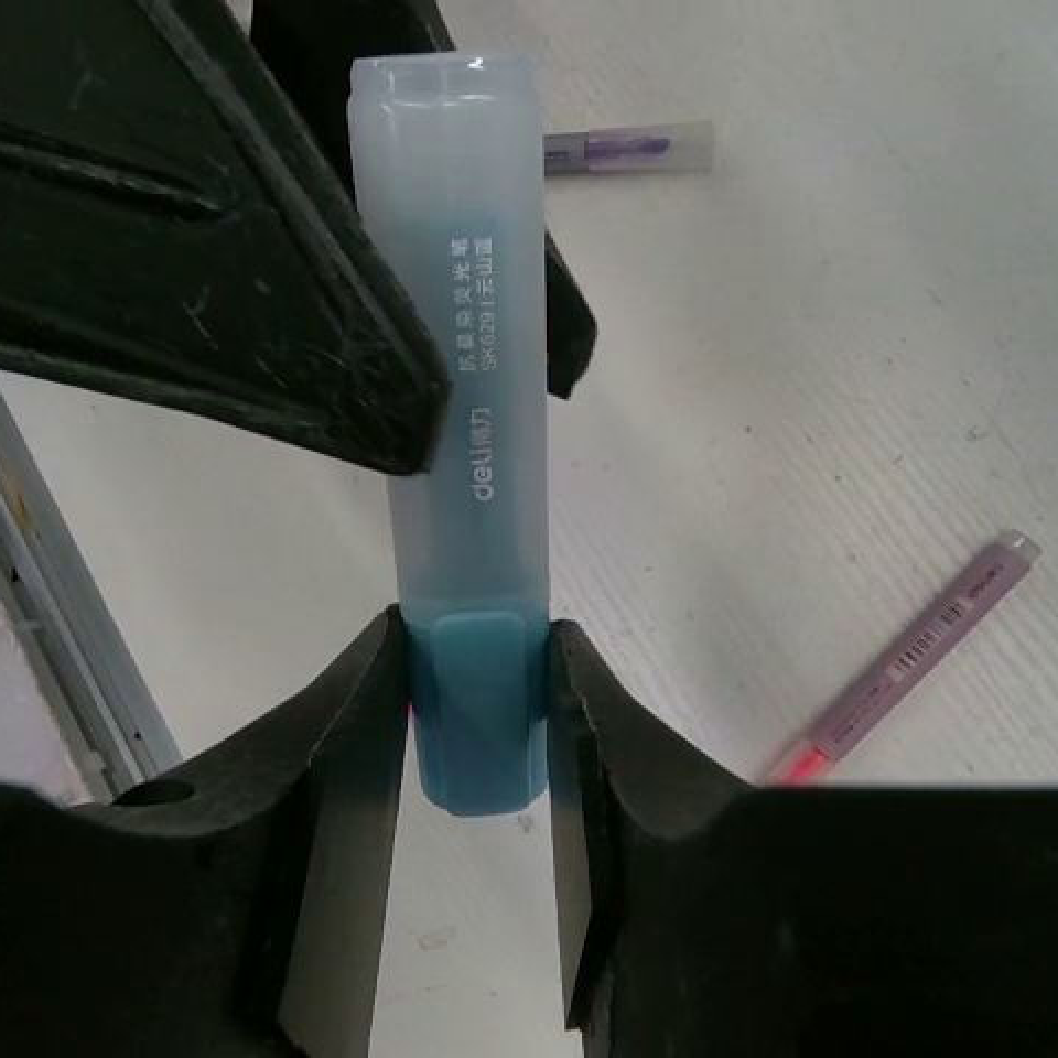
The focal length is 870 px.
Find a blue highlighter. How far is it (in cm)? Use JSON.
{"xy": [446, 126], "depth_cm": 10.0}
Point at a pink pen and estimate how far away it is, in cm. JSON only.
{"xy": [1010, 556], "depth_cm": 23.0}
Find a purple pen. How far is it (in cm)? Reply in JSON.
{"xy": [653, 144], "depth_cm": 26.8}
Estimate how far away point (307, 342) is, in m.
0.10
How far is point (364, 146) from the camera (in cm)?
10.3
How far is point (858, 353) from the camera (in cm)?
25.2
